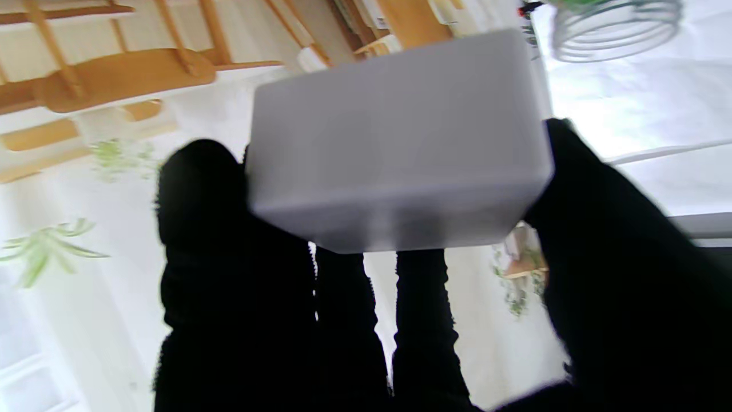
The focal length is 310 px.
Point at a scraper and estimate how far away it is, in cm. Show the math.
Pixel: (395, 143)
Opposite edges: (248, 193), (545, 125)
Apparent span = √((545 − 248)² + (193 − 125)²) = 305 px
Physical span ≈ 6.1 cm
Distance from the camera = focal length × physical span / apparent span = 310 × 6.1 / 305 = 6.2 cm
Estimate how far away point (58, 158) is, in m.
0.306
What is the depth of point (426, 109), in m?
0.062
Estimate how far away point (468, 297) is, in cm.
55.7
